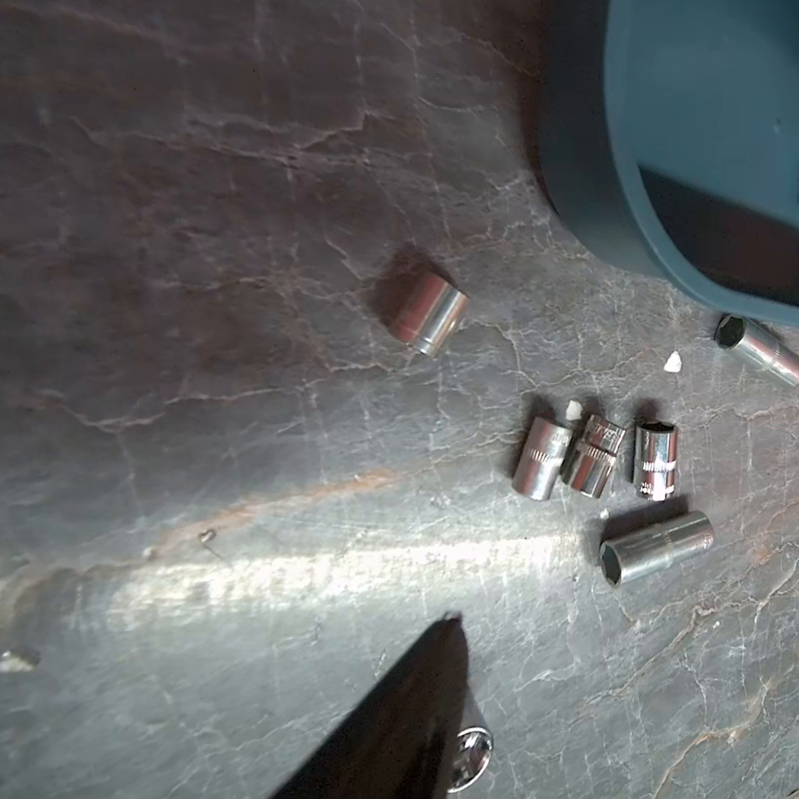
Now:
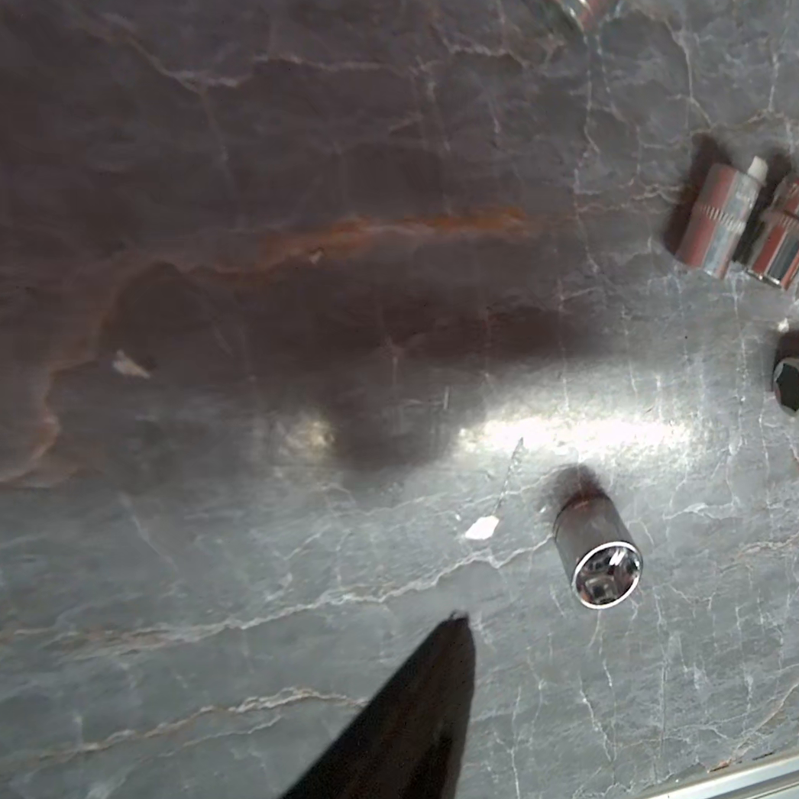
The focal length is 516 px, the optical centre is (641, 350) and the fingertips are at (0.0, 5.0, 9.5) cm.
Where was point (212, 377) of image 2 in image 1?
[95, 657]
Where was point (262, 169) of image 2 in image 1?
[164, 479]
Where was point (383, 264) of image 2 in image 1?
[265, 532]
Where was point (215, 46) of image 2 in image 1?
[135, 398]
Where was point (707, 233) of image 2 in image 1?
[534, 470]
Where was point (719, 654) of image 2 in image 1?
out of view
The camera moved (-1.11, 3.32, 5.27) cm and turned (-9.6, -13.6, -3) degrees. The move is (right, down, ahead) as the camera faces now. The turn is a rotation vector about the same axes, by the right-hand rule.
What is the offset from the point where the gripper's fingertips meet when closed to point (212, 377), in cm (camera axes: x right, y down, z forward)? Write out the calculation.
Match in image 1: (95, 657)
Lens distortion: small, but non-square pixels can throw off triangulation
Depth ≈ 10.6 cm
Right of the camera = (x - centre x) * depth / focal length = (212 - 641) * 10.6 / 516 = -8.8 cm
Down from the camera = (y - centre y) * depth / focal length = (377 - 350) * 10.6 / 516 = 0.6 cm
From the fingertips = (right, down, depth) - fingertips = (-8.8, 0.6, 10.6) - (0.0, 5.0, 9.5) = (-8.8, -4.4, 1.1) cm
Between the fingers? no
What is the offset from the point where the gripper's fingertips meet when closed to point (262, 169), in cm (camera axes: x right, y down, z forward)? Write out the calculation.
Match in image 1: (164, 479)
Lens distortion: small, but non-square pixels can throw off triangulation
Depth ≈ 9.9 cm
Right of the camera ≈ -7.3 cm
Down from the camera ≈ -3.2 cm
From the fingertips = (right, down, depth) - fingertips = (-7.3, -3.2, 9.9) - (0.0, 5.0, 9.5) = (-7.3, -8.2, 0.4) cm
Between the fingers? no
